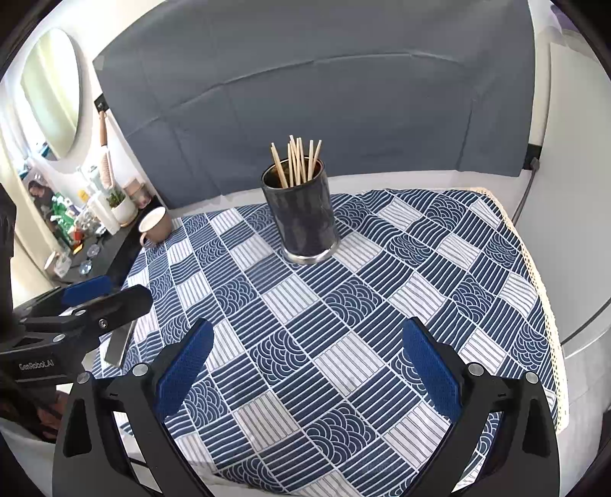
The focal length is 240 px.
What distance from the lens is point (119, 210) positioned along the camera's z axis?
55.3 cm

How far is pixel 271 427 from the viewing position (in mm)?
253

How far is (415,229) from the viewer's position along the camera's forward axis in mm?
425

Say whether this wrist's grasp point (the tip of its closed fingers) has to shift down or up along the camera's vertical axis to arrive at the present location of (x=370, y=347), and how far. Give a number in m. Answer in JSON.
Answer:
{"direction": "down", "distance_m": 0.095}

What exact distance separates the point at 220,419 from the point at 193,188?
2.032 feet

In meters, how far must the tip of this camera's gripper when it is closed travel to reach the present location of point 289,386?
0.22

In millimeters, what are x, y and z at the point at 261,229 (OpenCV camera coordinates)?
(-98, -58, 522)

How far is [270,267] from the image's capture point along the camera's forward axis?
445 millimetres

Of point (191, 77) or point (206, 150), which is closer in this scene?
point (191, 77)

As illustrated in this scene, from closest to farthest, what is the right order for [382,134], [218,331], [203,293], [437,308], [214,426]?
[214,426]
[437,308]
[218,331]
[203,293]
[382,134]

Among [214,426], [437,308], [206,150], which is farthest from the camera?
[206,150]

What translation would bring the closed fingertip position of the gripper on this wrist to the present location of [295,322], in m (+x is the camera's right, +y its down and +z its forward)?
(-0.016, 0.069, 0.229)

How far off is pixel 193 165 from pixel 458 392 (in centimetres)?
70.4

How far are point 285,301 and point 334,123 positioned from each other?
39.6 cm

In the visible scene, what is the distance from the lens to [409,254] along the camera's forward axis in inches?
15.49

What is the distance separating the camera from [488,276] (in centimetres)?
32.2

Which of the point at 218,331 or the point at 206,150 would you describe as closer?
the point at 218,331

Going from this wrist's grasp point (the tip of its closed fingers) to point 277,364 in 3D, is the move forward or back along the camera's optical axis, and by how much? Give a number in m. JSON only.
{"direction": "forward", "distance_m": 0.188}

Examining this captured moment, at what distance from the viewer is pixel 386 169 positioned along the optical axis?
1.802 feet

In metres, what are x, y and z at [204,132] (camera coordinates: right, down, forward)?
(-0.253, -0.309, 0.497)

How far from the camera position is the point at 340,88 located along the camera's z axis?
401 mm

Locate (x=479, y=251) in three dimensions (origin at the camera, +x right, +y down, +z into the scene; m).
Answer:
(0.334, -0.006, 0.357)

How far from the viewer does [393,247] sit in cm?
41.1

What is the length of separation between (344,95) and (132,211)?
27.26 inches

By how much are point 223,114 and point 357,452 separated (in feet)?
2.24

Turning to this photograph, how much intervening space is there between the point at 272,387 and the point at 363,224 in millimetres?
346

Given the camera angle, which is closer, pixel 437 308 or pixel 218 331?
pixel 437 308
